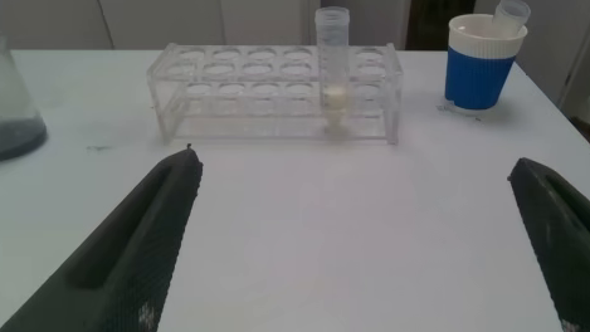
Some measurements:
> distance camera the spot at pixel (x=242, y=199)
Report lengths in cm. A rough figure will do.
I'd estimate 35 centimeters.
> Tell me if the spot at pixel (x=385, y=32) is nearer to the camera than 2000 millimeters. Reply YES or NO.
YES
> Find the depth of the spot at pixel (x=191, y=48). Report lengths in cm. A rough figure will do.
The depth is 45 centimeters.
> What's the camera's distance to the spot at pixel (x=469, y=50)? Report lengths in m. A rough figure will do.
It's about 0.41 meters away.
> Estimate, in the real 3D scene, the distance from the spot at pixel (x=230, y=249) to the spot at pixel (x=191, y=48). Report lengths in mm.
Straight line: 240 millimeters.
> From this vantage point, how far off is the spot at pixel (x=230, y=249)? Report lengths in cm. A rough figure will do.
Roughly 31 centimeters from the viewpoint.
